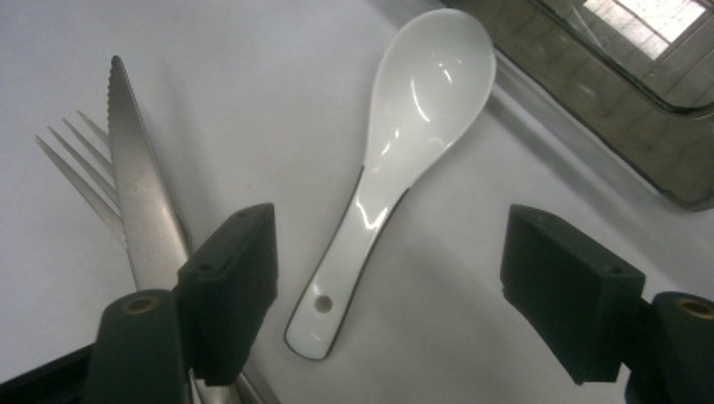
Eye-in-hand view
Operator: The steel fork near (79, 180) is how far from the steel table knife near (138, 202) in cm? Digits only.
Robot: 4.3
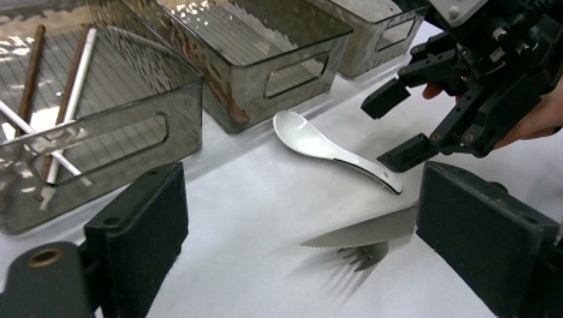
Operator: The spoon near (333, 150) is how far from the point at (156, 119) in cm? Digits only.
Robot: 16.9
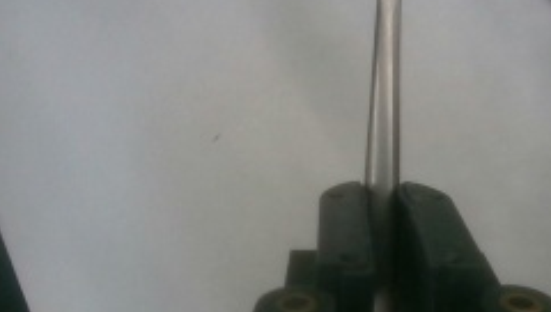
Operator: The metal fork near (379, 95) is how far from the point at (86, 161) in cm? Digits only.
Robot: 16.4
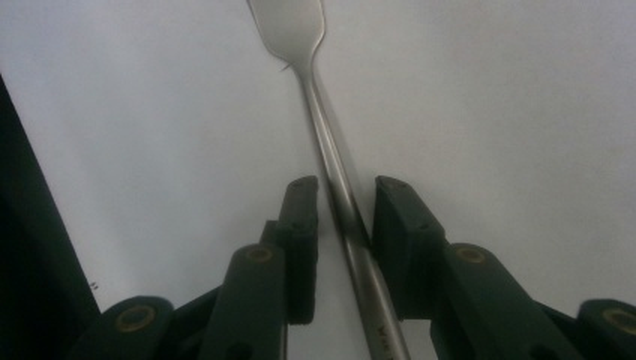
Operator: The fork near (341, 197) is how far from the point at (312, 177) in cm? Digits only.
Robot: 1.2
